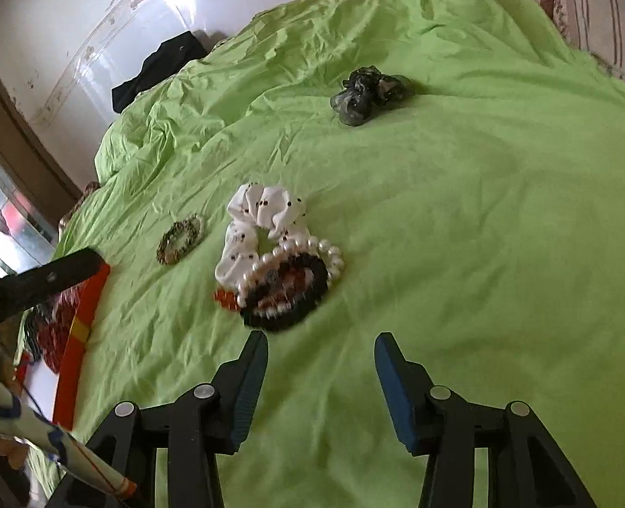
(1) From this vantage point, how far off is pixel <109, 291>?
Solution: Along the camera's viewing axis, pixel <109, 291> is 0.311 metres out.
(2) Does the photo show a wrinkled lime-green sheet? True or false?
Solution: true
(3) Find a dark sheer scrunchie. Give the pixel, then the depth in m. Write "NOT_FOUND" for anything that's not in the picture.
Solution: <370, 92>, 0.286 metres
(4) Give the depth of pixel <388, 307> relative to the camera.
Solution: Along the camera's viewing axis, pixel <388, 307> is 0.155 metres out.
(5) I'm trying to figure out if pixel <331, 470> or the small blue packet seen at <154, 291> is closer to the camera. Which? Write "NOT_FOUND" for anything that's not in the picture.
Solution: NOT_FOUND
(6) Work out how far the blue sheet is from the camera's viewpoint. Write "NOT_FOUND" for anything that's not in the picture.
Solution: NOT_FOUND
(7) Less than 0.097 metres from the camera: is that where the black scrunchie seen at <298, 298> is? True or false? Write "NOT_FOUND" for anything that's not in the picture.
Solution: false
